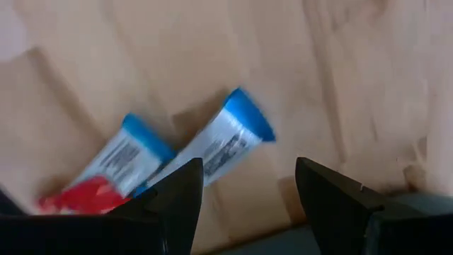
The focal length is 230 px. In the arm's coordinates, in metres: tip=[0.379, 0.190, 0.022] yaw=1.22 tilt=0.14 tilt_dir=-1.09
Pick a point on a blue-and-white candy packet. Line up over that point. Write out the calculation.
Blue-and-white candy packet: at (238, 129)
Spot straight below the gripper: (253, 149)
Error right in the image ≈ -0.009 m
Error up in the image ≈ 0.013 m
Image right, in the arm's axes = (cos(yaw), sin(yaw)) = (cos(1.22), sin(1.22)) = (0.344, 0.939)
Image up, in the arm's axes = (-sin(yaw), cos(yaw)) = (-0.939, 0.344)
Move = error right · image right + error up · image up = -0.009 · (0.344, 0.939) + 0.013 · (-0.939, 0.344) = (-0.015, -0.004) m
Target = tip + move = (0.379, 0.190) + (-0.015, -0.004) = (0.364, 0.186) m
Length of the move = √((-0.015)² + (-0.004)²) = 0.016 m
Already lined up (within 0.02 m)? 0.016 < 0.02, so yes
